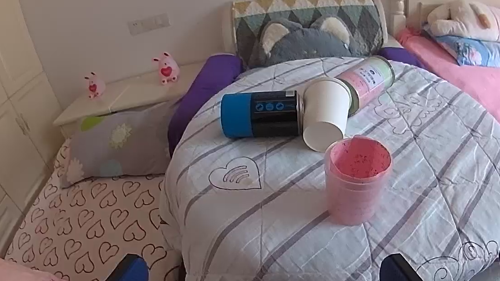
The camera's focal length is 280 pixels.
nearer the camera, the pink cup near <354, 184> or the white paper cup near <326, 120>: the pink cup
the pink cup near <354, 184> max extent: 3.6 inches
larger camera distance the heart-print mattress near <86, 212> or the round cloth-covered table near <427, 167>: the heart-print mattress
